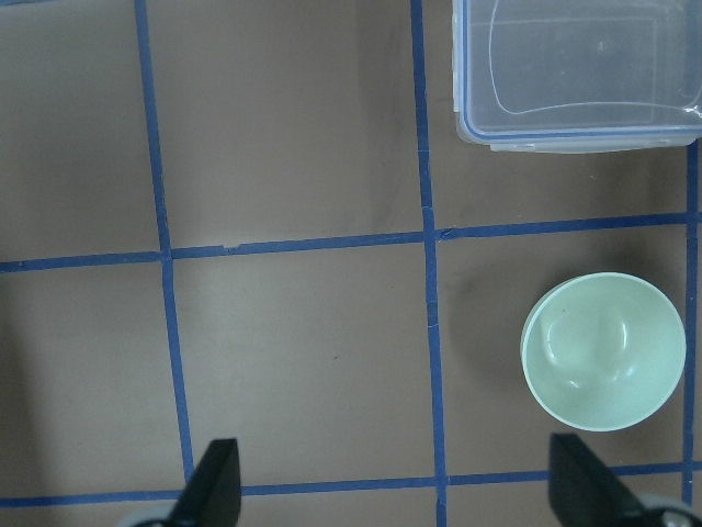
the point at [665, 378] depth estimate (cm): 43
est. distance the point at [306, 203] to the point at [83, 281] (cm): 22
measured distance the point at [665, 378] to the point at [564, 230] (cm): 15
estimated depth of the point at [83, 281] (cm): 48
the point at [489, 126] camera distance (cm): 39
